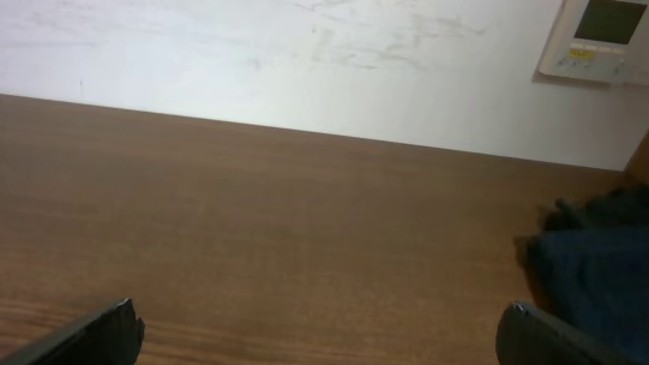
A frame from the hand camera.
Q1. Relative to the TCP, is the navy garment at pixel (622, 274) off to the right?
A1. yes

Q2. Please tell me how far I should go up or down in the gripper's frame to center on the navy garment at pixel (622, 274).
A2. down: 6.4 in

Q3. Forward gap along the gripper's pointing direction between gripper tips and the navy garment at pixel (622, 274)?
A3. about 8.7 in

